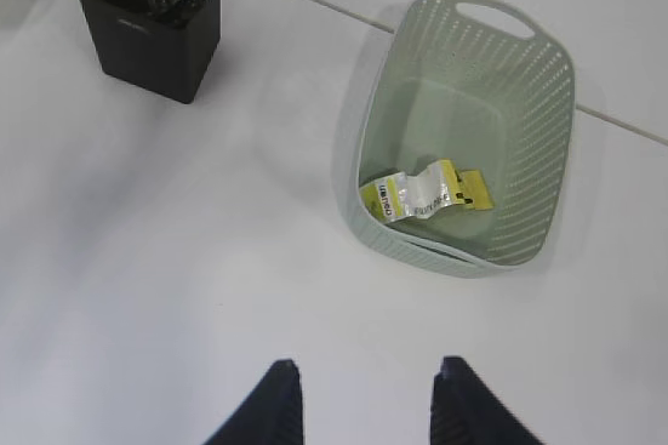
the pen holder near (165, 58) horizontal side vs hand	Left.
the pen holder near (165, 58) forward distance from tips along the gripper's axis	14.2 inches.
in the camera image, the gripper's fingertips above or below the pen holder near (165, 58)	Below.
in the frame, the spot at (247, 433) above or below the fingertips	Below.
